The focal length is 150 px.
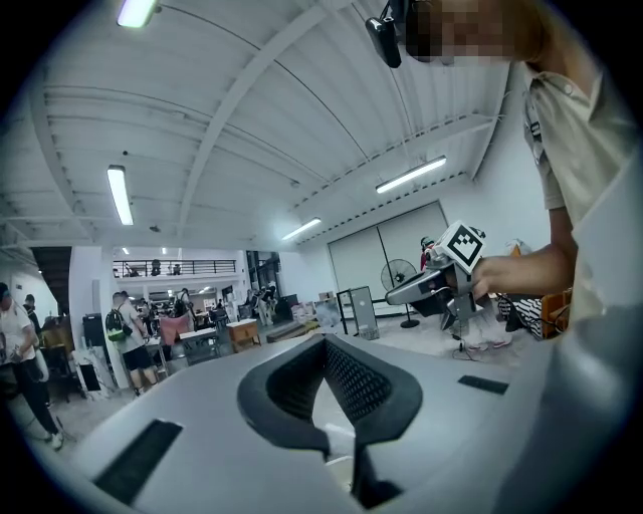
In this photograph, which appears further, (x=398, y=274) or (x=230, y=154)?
(x=398, y=274)

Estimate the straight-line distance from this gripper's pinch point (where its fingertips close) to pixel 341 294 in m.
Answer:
2.984

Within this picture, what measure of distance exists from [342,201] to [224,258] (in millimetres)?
4565

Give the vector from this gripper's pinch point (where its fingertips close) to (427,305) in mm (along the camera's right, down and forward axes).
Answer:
(196, 38, 132)

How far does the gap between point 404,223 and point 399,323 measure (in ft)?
8.109

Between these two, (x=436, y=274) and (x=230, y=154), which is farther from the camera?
(x=230, y=154)

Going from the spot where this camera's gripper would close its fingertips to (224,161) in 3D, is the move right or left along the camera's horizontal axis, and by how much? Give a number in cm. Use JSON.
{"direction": "left", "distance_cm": 113.8}

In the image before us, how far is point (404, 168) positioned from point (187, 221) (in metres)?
4.112

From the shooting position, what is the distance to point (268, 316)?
4.594 meters

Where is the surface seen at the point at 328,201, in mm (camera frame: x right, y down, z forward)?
(181, -1163, 3011)

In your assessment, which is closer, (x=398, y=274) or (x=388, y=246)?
(x=398, y=274)

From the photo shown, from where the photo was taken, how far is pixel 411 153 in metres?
1.639

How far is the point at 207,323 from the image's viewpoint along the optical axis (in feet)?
10.674

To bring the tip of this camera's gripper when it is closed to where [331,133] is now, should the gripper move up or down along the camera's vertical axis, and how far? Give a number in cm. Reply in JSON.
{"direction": "up", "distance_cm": 148.7}

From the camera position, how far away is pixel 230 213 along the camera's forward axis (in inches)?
99.45

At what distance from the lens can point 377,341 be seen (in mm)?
2409

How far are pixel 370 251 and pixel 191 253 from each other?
19.947 ft

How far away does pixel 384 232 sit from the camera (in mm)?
3882

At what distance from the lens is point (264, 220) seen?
314.2 centimetres

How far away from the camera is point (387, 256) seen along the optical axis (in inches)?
150.88

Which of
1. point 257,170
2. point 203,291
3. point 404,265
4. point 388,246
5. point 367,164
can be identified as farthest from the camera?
point 203,291

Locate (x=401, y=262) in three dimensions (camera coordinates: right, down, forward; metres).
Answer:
(1.760, 0.114, 3.004)

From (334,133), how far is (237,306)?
5.586 m

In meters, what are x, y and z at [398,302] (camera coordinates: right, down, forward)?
(0.138, 0.080, 0.240)

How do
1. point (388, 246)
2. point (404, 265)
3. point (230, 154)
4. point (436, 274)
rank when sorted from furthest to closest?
point (388, 246)
point (404, 265)
point (230, 154)
point (436, 274)

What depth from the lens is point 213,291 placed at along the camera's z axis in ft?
15.654

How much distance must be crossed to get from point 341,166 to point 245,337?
3841mm
